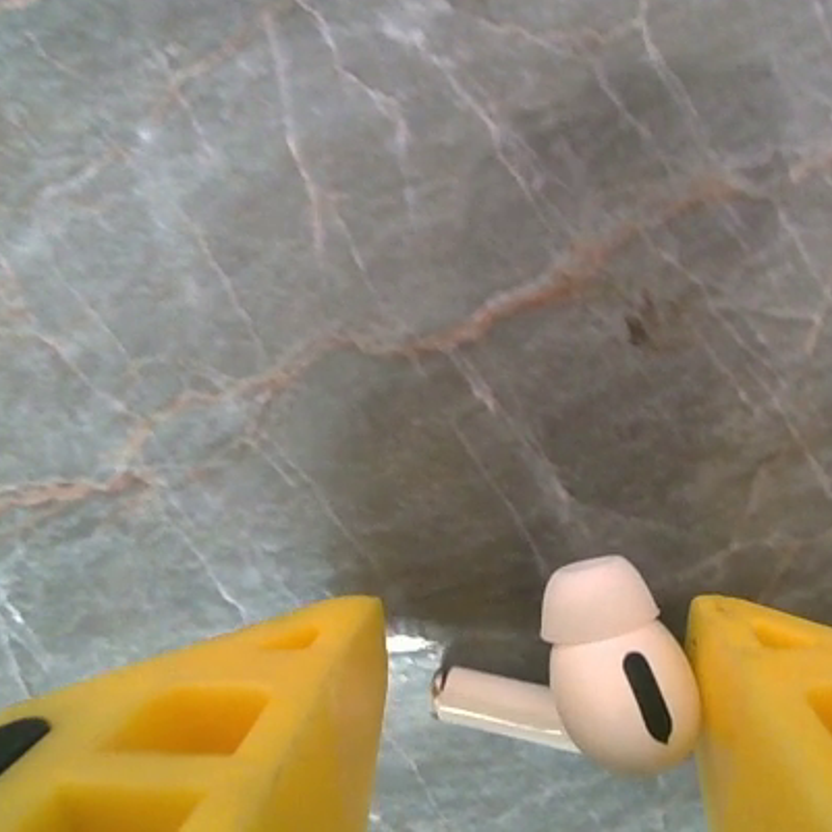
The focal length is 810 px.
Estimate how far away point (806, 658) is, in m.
0.074
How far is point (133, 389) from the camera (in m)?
0.099
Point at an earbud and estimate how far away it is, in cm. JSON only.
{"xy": [619, 671], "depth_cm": 8.3}
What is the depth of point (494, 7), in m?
0.085
